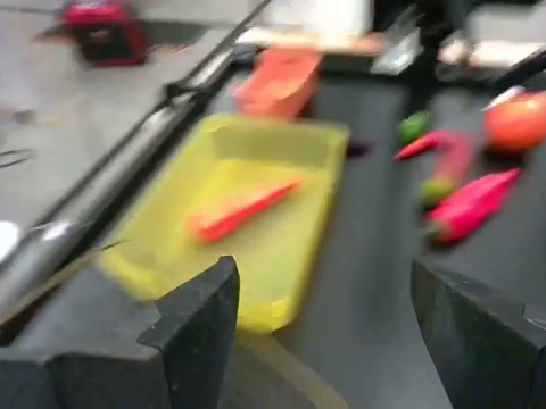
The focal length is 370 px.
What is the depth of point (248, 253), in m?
0.416
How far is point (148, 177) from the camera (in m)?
0.515
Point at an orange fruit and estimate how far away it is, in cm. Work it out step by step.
Location: (521, 118)
Edges: (514, 95), (533, 146)
Size in the image = sqrt((533 - 514)^2 + (146 - 95)^2) = 54 px
Real size: about 7.2 cm
Distance from the camera = focal length * real size / size in the image = 370 * 7.2 / 54 = 49.3 cm
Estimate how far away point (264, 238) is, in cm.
43.0
